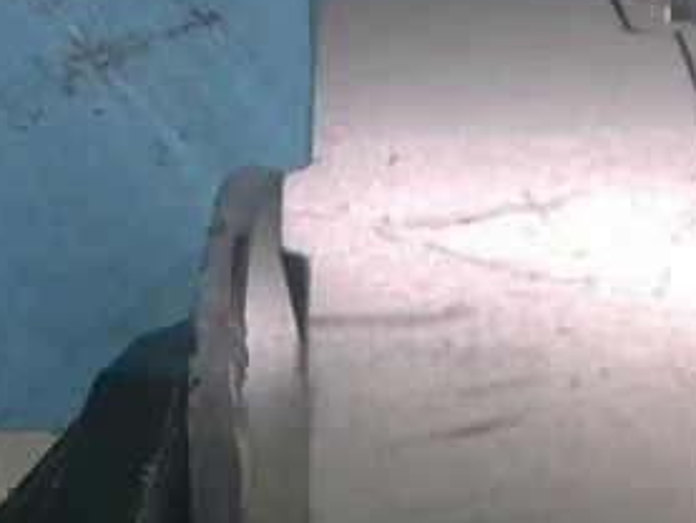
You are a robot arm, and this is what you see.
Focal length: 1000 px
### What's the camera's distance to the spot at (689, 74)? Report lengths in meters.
about 0.080 m

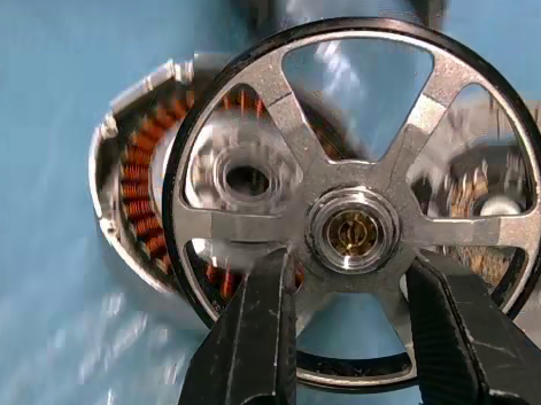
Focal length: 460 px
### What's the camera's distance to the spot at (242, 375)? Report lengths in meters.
about 0.062 m

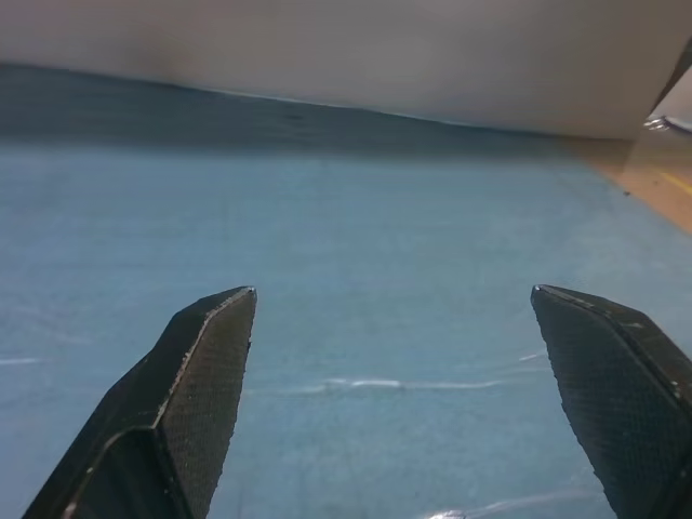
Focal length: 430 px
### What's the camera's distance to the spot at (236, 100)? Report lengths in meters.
about 0.528 m

